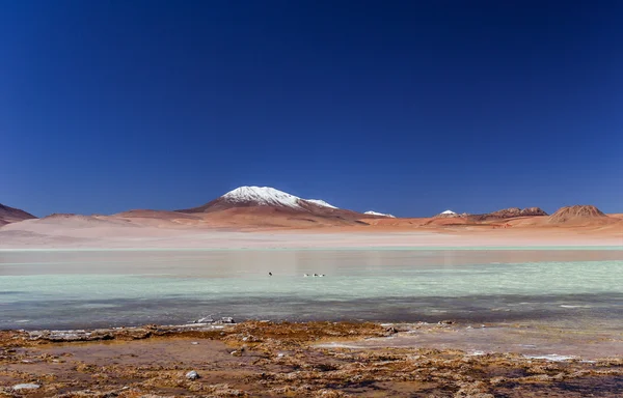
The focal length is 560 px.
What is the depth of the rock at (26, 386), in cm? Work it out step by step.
Opposite edges: (12, 387), (40, 385)
Real size: about 24.0 cm
Size in the image = sqrt((40 - 12)^2 + (387 - 385)^2) = 28 px
Depth = focal length * real size / size in the image = 560 * 24.0 / 28 = 480.0 cm
